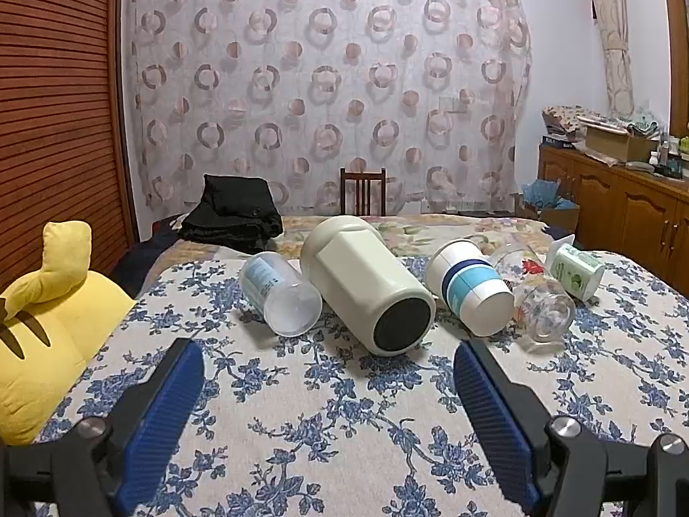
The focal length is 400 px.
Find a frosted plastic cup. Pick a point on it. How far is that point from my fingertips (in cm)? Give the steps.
Where the fingertips would meet: pixel (330, 343), depth ≈ 13.1 cm
Frosted plastic cup: pixel (273, 286), depth ≈ 34.9 cm
Ahead = object depth − fingertip depth = 34.9 − 13.1 = 21.8 cm
Right of the fingertips ≈ -5.1 cm
Down from the fingertips ≈ 0.8 cm
Total distance = √(ahead² + right² + down²) = √(21.8² + (-5.1)² + 0.8²) = 22.4 cm
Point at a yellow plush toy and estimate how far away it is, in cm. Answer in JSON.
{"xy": [29, 342], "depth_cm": 46.7}
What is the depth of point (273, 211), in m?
1.305
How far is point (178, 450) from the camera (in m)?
0.226
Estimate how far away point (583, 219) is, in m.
1.754
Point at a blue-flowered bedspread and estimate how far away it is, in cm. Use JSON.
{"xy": [331, 496], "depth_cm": 19.8}
